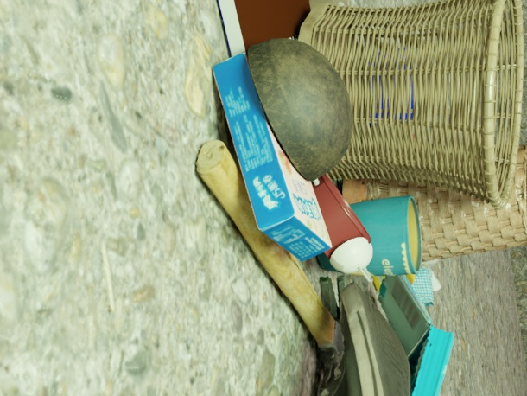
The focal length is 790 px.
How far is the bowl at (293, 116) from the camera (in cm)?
65.2
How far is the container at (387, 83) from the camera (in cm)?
112.0
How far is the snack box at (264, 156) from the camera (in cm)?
64.2
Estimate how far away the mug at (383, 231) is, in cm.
86.5
